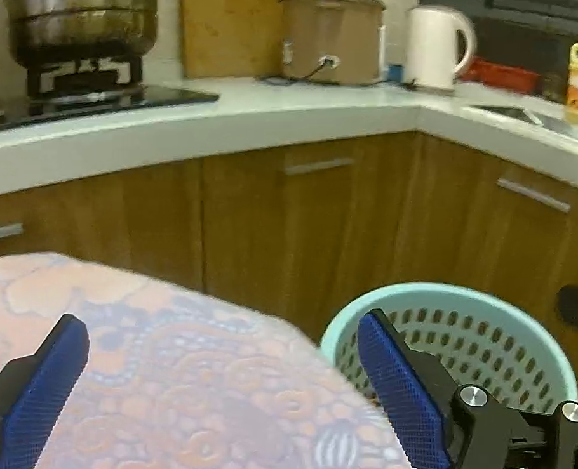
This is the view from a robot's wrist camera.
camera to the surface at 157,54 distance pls Approximately 88.3 cm
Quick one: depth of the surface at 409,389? Approximately 8.5 cm
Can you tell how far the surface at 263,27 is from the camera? Approximately 100.2 cm
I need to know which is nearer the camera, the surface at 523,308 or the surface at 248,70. The surface at 523,308
